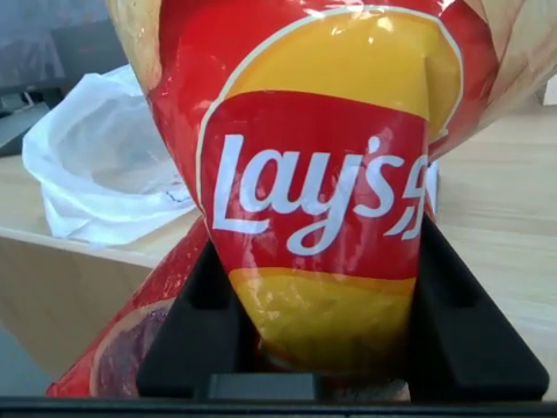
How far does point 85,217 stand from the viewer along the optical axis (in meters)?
0.46

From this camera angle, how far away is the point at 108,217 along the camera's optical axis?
18.19 inches

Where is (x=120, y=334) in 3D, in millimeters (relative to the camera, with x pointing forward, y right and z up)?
(109, -45, -36)

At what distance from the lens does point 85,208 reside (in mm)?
465

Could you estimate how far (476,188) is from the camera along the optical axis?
39.8cm

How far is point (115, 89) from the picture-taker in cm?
55.3

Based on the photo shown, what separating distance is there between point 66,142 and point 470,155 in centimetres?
52.5

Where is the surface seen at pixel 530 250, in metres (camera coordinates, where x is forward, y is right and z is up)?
(0.316, 0.215, -0.035)

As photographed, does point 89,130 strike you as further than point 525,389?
Yes

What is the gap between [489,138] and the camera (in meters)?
0.47

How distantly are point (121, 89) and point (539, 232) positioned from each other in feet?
1.79

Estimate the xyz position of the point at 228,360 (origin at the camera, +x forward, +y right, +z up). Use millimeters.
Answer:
(69, -9, -28)

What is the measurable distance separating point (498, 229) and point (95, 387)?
1.144 ft

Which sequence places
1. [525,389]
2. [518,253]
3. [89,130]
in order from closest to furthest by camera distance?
[525,389] < [518,253] < [89,130]

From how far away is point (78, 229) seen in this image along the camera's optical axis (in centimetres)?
44.7

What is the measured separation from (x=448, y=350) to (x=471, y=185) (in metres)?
0.38

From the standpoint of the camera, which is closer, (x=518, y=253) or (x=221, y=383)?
(x=221, y=383)

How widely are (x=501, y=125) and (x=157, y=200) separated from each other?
1.509 ft

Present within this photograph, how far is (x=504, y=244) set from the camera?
327 millimetres

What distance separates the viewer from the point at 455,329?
71 millimetres

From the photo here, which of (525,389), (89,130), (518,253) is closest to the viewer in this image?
(525,389)

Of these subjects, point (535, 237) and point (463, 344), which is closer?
point (463, 344)

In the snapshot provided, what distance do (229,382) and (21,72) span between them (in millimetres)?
952
